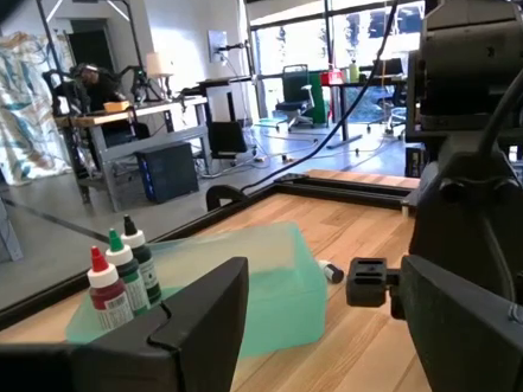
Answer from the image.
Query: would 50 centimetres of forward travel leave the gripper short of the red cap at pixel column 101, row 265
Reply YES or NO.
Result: NO
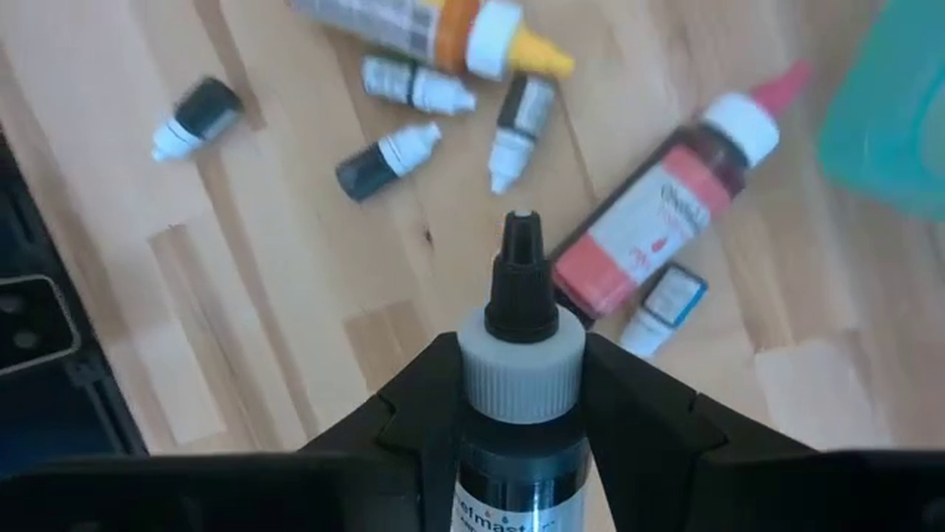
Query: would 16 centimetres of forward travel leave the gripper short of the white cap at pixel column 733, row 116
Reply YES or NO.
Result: NO
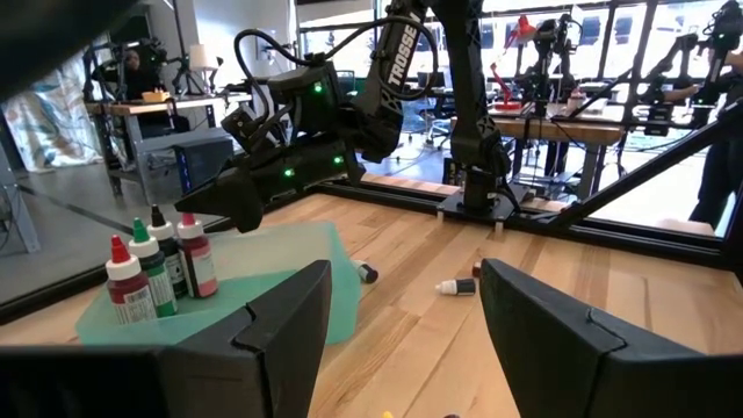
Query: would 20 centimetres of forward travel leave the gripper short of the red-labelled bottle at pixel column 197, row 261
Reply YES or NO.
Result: YES
